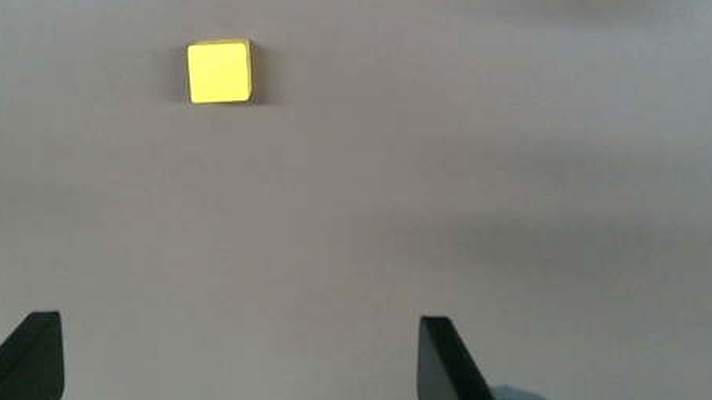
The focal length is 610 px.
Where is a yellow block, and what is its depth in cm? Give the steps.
Position in the image: (217, 61)
Opposite edges: (218, 41), (221, 101)
Apparent size = sqrt((221 - 218)**2 + (101 - 41)**2) = 60 px
Physical size ~ 5.1 cm
Depth = focal length * physical size / apparent size = 610 * 5.1 / 60 = 51.9 cm
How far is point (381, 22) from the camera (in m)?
0.549
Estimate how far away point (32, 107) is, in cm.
58.0
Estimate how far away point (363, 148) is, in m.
0.572
